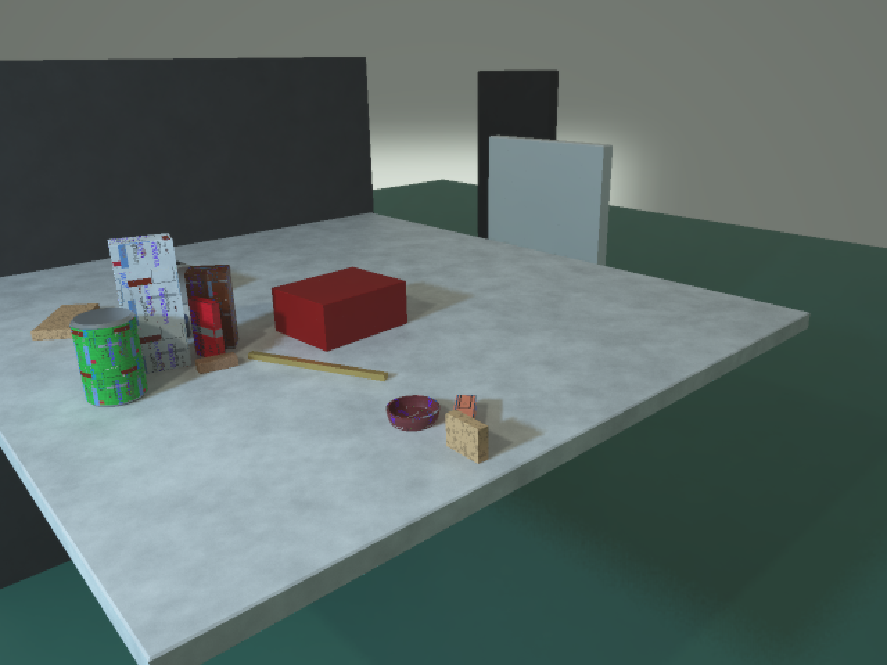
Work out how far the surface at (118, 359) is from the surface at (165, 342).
11.6 centimetres
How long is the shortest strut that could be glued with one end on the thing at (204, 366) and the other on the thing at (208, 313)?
1.0 centimetres
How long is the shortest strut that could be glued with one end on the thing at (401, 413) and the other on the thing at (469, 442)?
4.1 centimetres
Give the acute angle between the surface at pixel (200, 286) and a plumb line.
0 degrees
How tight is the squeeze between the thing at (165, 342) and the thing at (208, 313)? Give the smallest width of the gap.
1.2 centimetres
